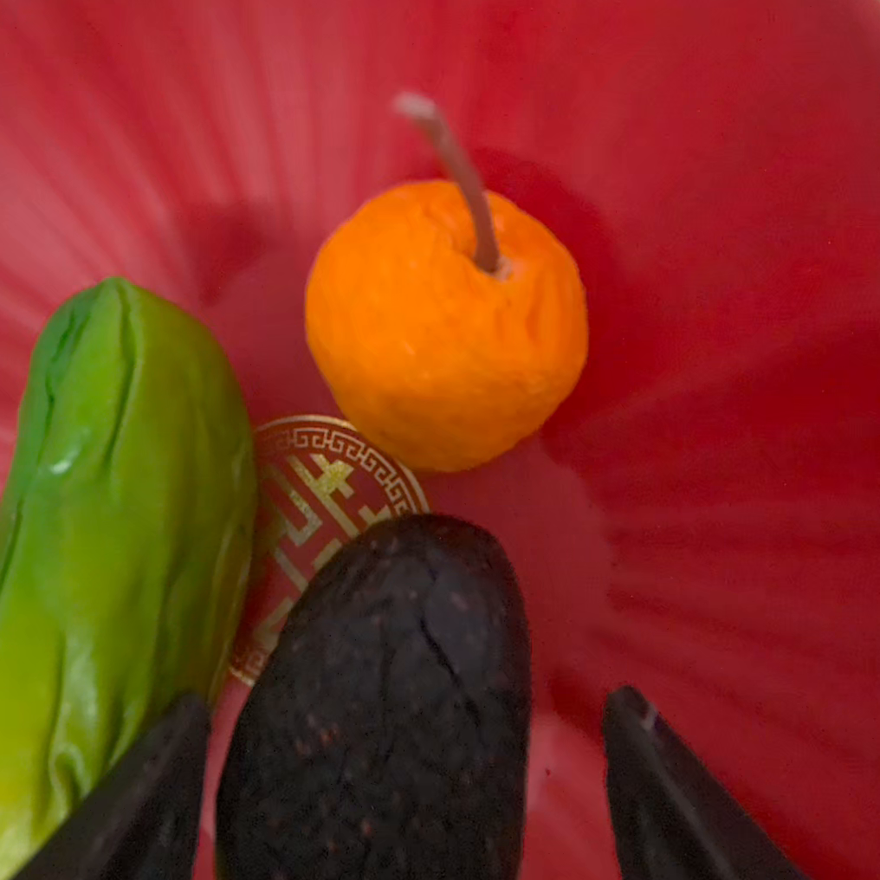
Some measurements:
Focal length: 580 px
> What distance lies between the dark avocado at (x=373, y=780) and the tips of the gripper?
15 millimetres
